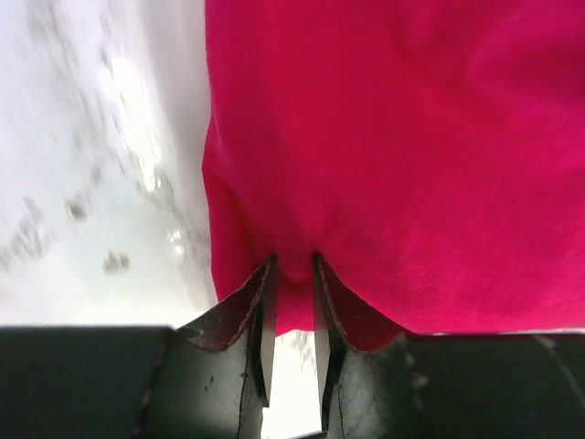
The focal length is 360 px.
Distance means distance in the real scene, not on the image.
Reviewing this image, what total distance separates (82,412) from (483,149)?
0.15 meters

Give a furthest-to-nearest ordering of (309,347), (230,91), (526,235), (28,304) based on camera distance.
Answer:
(309,347) → (526,235) → (28,304) → (230,91)

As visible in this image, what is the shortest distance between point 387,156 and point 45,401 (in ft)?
0.42

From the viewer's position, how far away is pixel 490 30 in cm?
12.1

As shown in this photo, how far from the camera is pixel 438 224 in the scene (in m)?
0.15

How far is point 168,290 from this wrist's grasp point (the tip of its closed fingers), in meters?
0.05

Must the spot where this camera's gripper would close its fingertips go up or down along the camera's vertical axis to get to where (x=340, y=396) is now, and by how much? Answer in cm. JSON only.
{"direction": "down", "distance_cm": 1.8}

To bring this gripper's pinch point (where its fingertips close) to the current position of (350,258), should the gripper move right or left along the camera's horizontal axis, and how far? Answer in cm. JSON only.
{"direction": "right", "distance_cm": 2.5}

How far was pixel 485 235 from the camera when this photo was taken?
0.524ft

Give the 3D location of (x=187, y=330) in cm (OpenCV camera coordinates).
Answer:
(-2.3, 2.3, 7.6)

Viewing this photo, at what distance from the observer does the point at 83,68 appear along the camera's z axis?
0.11 metres

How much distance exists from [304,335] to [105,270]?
0.313 ft

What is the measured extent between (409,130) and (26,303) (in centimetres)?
16.4

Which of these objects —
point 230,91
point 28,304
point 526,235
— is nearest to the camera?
point 230,91

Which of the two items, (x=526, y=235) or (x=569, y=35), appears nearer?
(x=569, y=35)

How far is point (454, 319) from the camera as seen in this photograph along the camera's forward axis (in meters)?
0.17

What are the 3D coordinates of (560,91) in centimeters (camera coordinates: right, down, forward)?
(9.9, -4.9, 13.4)

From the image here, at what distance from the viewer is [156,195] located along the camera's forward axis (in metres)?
0.13

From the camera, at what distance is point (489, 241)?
6.35 inches

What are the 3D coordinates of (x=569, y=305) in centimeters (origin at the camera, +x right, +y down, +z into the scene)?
(13.7, 4.3, 17.8)

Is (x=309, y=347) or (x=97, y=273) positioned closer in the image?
(x=97, y=273)

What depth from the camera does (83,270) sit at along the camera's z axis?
0.14 m

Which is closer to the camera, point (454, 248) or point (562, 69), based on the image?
point (562, 69)

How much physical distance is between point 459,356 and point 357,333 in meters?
0.04

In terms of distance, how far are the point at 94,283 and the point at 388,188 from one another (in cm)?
12.4

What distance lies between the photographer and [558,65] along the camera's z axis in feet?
0.43

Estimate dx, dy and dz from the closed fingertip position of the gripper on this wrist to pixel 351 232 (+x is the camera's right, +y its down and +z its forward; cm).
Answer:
(2.4, -1.4, 0.2)
